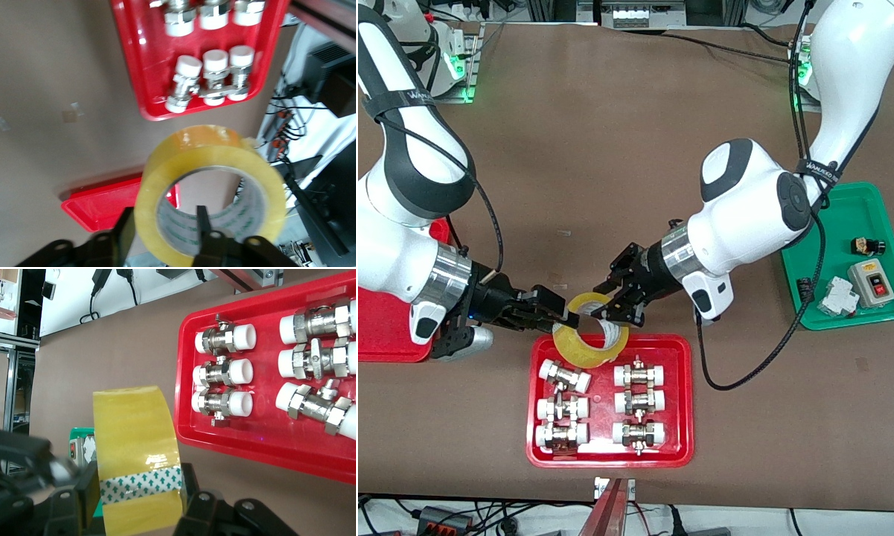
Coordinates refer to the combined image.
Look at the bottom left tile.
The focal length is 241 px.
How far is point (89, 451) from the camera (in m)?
0.721
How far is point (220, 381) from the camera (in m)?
0.417
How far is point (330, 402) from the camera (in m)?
0.297
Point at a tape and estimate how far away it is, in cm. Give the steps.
Pixel: (138, 452)
Opposite edges: (97, 465), (178, 454)
Apparent size = sqrt((178 - 97)^2 + (465 - 454)^2) = 82 px
Physical size ≈ 4.6 cm
Distance = focal length * physical size / apparent size = 241 * 4.6 / 82 = 13.5 cm
